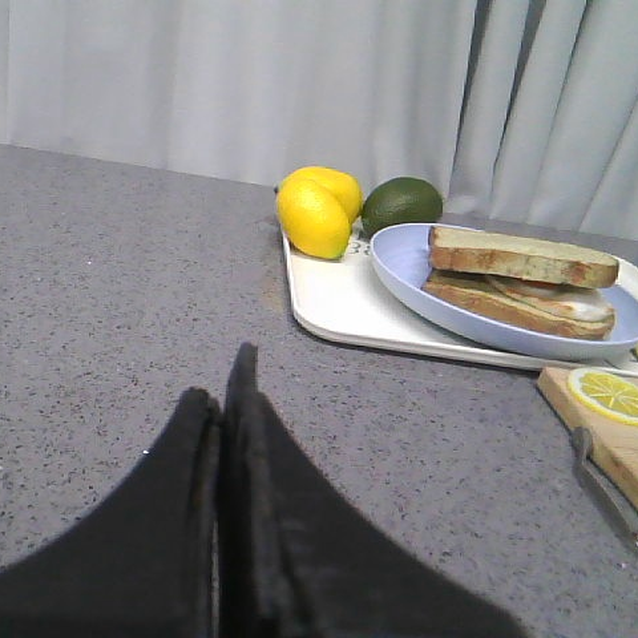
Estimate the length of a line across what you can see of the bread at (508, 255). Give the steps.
True size: about 13.7 cm
Opposite edges: (430, 246), (618, 269)
Size in the image = sqrt((618 - 430)^2 + (269 - 246)^2) = 189 px
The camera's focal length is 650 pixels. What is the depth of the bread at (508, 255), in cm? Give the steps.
Distance from the camera = focal length * true size / size in the image = 650 * 13.7 / 189 = 47.1 cm
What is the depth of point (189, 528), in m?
0.072
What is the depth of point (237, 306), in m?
0.499
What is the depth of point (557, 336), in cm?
44.4
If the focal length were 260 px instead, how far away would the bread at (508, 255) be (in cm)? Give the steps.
Distance from the camera = focal length * true size / size in the image = 260 * 13.7 / 189 = 18.8 cm
